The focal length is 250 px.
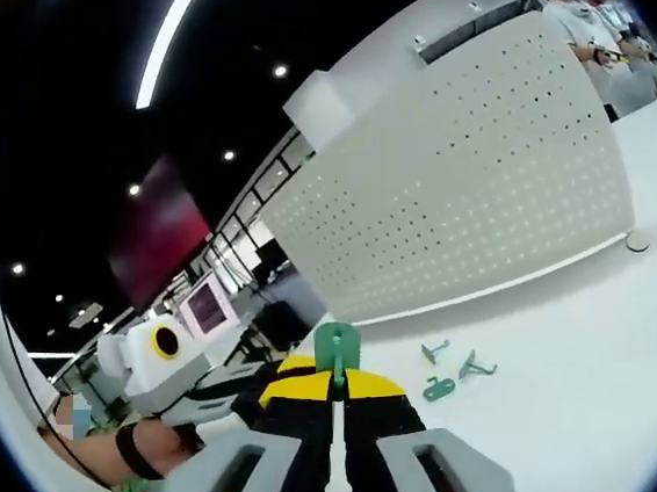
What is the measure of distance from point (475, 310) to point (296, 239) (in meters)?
0.404

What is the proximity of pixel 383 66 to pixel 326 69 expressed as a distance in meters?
0.752

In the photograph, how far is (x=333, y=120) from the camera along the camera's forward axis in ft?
8.448

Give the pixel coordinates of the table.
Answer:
[567, 364]

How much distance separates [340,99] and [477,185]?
264.1 cm

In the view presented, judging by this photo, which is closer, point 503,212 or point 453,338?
point 503,212

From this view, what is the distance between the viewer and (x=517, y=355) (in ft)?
0.714

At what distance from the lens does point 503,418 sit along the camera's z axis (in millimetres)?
160

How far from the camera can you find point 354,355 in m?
0.124

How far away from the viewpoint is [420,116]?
304 millimetres

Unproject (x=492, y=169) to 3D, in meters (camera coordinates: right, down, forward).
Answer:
(0.233, -0.112, 0.282)

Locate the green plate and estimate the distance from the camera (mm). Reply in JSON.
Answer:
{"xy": [337, 346], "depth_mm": 124}

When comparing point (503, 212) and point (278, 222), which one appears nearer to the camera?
point (503, 212)

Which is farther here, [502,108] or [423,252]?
[423,252]

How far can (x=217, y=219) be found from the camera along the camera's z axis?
541.4 centimetres

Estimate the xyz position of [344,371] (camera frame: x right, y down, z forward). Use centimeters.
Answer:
(0.8, 6.5, 11.4)

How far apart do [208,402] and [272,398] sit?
87 mm

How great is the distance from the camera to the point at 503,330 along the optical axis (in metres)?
0.273

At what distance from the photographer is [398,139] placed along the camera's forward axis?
1.113ft
